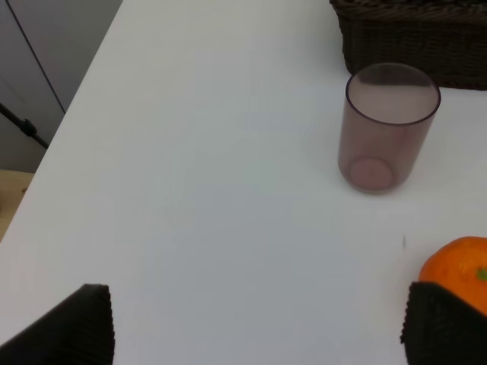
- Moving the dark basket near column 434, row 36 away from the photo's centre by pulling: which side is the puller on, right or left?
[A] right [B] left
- A
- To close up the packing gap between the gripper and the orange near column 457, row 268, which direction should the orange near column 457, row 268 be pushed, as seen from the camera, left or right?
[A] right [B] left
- B
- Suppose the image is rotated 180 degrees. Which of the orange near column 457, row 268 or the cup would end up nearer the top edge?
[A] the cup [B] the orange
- B
